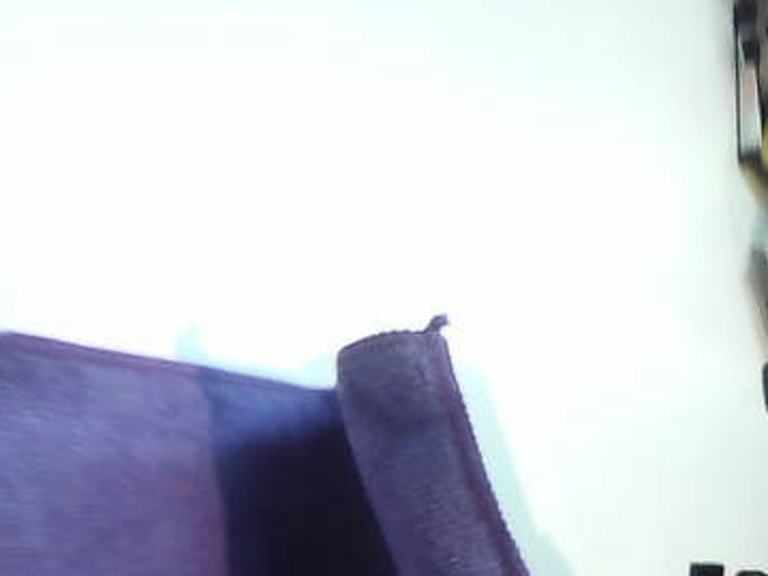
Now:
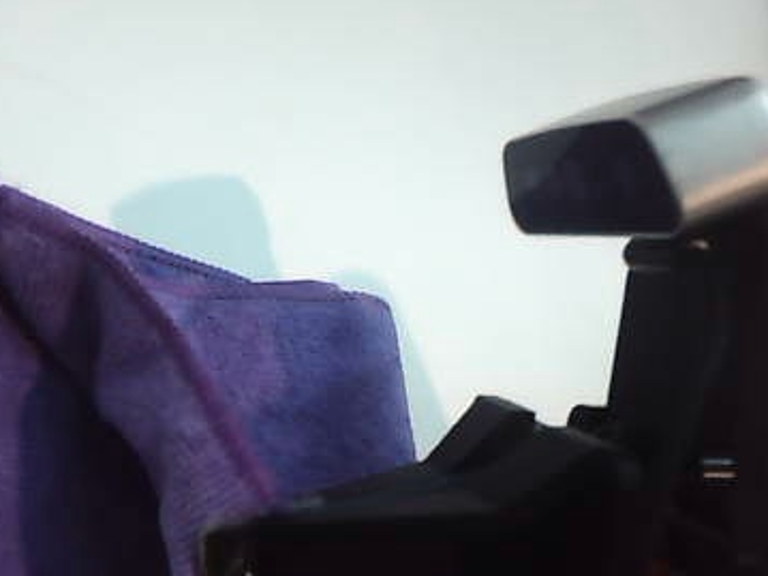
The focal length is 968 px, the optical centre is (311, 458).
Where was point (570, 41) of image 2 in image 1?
[519, 92]
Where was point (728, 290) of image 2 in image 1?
moved
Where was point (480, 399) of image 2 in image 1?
moved
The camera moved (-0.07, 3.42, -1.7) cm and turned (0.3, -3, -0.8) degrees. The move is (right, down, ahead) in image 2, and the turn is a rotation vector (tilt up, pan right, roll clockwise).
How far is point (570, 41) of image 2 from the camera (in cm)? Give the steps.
Match in image 1: (519, 92)
Lens distortion: small
Without the rotation = (519, 92) rotated by (-0.3, 3, 0.8) degrees = (577, 96)
Parallax in y = 96 - 41 = 55 px
Pixels from centre = 96 - 458 = -362 px
Depth = (focal length * move down - pixels from centre * move ahead) / parallax = (968 * 3.42 - (-362) * (-1.7)) / 55 = (3310.56 - 615.4) / 55 = 2695.16 / 55 = 49.0 cm
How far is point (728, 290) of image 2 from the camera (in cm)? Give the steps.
Match in image 1: it moved, so can't triangulate
Estimated depth ≈ 19.7 cm
